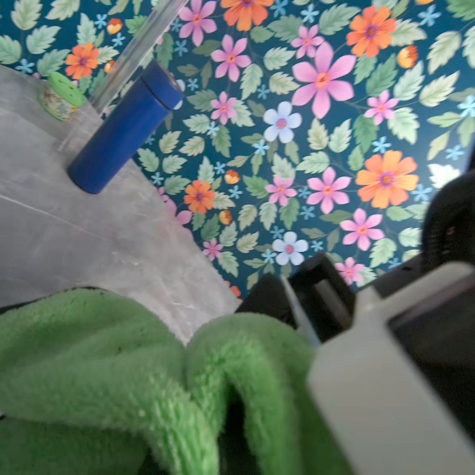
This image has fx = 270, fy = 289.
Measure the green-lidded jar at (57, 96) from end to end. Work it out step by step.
True span ≈ 7.8 cm
Opposite edges: (45, 109), (72, 83)
Span in the image = √((72 - 45)² + (109 - 83)²) = 37 px
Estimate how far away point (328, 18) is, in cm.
56.3
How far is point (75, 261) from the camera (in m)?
0.355
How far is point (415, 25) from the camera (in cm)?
52.7
